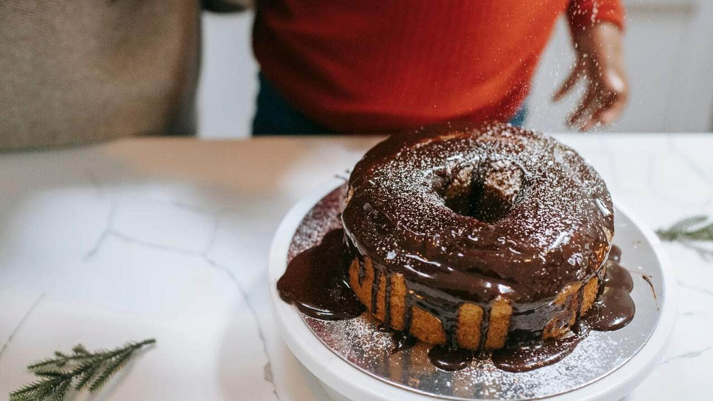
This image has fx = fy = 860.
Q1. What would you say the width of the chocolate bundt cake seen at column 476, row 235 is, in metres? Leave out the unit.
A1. 0.225

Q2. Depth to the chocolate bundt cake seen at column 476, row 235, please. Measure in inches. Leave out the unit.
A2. 27.9

